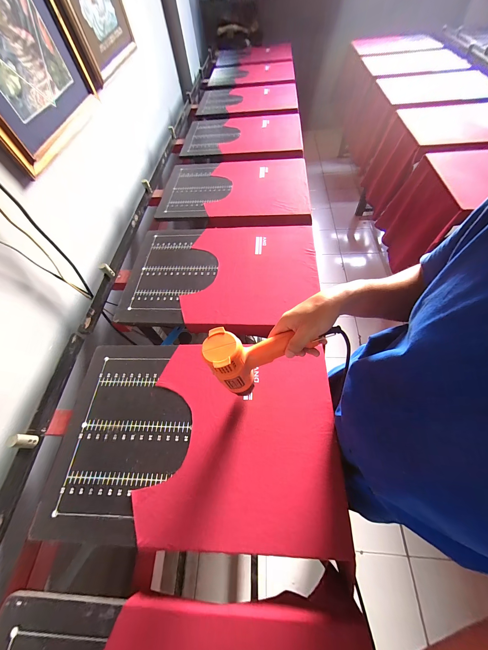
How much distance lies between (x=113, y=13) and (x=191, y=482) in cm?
161.3

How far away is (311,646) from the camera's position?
0.382 metres

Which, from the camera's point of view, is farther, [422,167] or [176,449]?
[422,167]

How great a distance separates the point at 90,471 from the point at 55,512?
83 mm

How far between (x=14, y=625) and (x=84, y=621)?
0.122 m

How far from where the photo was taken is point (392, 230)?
4.289 feet

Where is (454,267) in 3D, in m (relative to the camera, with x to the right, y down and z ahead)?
(0.230, -0.063, 0.252)

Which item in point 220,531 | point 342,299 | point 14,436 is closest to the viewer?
point 342,299

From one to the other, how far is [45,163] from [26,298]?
1.154ft

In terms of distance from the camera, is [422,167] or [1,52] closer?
[1,52]

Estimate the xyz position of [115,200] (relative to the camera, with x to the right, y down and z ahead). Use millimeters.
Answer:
(-748, -721, 1339)

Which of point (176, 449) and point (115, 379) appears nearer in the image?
point (176, 449)

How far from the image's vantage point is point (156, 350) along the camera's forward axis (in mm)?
607

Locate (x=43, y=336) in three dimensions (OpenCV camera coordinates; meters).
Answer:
(-0.546, 0.032, 0.629)

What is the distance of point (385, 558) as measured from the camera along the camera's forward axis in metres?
1.046

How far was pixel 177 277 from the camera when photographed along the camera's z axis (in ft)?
2.438

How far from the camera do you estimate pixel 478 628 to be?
0.294 m

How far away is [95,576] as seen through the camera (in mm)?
602

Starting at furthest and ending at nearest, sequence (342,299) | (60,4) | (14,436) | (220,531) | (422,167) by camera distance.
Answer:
(422,167)
(60,4)
(14,436)
(220,531)
(342,299)

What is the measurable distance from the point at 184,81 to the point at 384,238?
189.5 centimetres

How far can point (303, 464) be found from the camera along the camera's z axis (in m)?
0.462

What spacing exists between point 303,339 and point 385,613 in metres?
1.332

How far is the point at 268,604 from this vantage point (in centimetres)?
38.1
